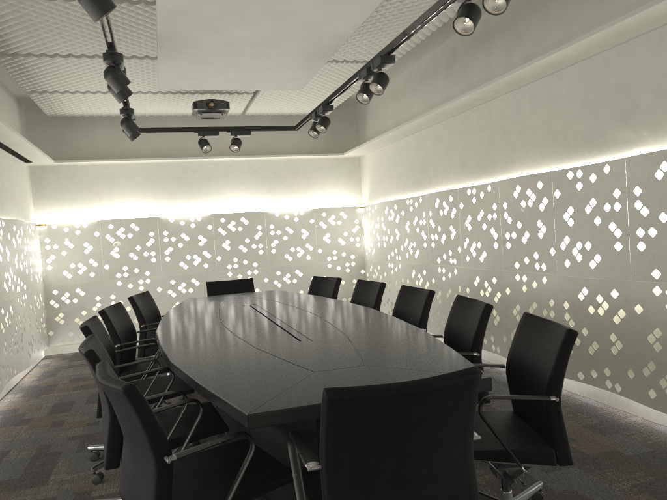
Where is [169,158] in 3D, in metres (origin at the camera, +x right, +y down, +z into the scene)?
(-1.78, -1.00, 6.29)

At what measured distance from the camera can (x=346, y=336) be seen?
2557 mm

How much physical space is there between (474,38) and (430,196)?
139 cm

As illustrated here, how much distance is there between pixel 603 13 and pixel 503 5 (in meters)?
1.47

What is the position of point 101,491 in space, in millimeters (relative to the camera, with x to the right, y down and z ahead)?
(-1066, 1108, 2652)

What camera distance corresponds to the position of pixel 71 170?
6.23 m

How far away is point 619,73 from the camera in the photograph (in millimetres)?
3119

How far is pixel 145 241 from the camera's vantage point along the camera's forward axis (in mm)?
6318

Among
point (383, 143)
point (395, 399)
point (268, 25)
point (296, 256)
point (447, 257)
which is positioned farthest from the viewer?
point (296, 256)

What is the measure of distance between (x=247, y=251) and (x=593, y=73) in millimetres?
4287

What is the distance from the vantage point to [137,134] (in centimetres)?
421

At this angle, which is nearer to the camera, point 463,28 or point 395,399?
point 395,399

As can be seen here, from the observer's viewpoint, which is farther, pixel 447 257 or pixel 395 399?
pixel 447 257

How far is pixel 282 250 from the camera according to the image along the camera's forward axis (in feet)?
22.1

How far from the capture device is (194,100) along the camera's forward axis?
5.65 m

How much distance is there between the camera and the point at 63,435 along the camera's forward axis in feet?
11.4

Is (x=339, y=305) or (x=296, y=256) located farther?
(x=296, y=256)

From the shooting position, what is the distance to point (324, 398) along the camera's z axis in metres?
1.36

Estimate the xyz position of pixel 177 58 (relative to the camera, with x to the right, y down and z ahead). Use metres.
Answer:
(-0.88, -1.08, 3.25)

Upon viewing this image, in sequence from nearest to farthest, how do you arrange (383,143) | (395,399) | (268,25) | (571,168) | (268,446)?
(395,399) < (268,446) < (268,25) < (571,168) < (383,143)

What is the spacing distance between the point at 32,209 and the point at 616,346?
5625 millimetres

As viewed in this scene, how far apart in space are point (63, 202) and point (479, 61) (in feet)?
14.8

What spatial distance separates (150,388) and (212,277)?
3636 mm
